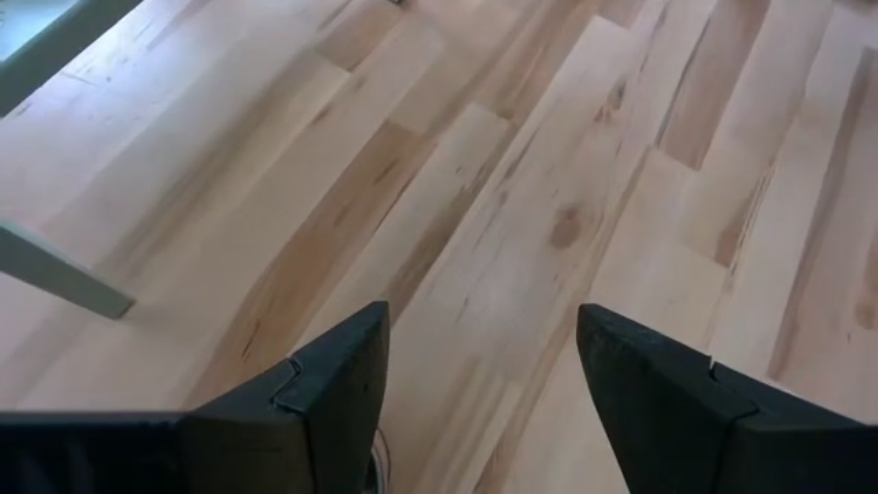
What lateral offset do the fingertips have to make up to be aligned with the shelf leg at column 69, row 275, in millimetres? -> 191 mm to the left or so.
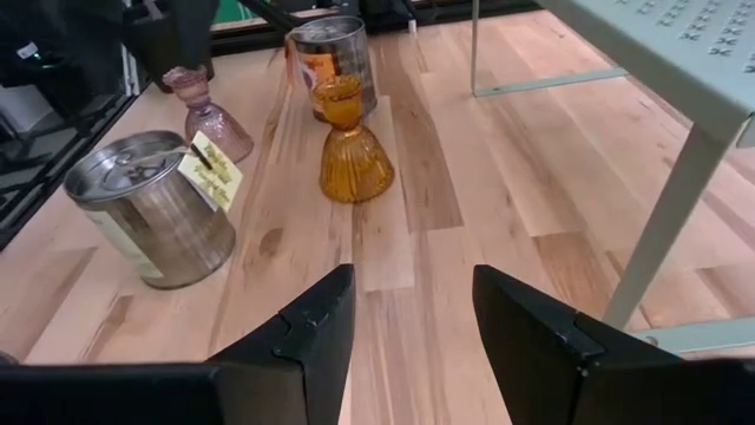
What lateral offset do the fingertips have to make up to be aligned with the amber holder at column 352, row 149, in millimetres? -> 40 mm to the left or so.
